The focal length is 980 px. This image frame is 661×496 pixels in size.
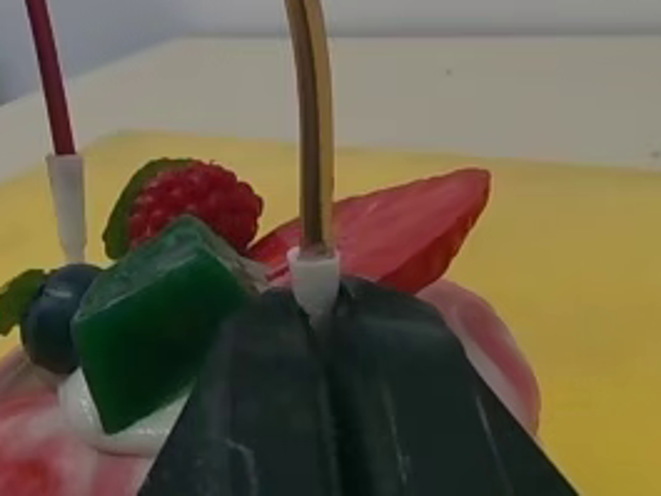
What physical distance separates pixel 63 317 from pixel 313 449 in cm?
6.5

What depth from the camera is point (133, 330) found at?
115 millimetres

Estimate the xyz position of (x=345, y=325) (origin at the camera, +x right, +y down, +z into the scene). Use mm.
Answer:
(1, 7, 87)

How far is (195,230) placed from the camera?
123 mm

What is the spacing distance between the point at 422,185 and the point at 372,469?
0.070 meters

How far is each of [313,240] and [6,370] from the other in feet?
0.189

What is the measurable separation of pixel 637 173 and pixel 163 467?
13.81 inches

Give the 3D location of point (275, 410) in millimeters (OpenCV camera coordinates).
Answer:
(-4, 12, 72)

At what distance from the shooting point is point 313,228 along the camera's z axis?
0.357ft

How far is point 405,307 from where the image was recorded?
0.090 metres

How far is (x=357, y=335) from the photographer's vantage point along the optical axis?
0.274 feet

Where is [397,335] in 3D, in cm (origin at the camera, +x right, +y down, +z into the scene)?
(0.5, 0.7, 8.2)

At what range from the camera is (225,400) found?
0.073m

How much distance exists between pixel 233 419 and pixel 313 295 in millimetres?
29

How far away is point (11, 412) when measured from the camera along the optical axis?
12.8cm

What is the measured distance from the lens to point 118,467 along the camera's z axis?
11.5 centimetres

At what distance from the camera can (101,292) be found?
0.121m
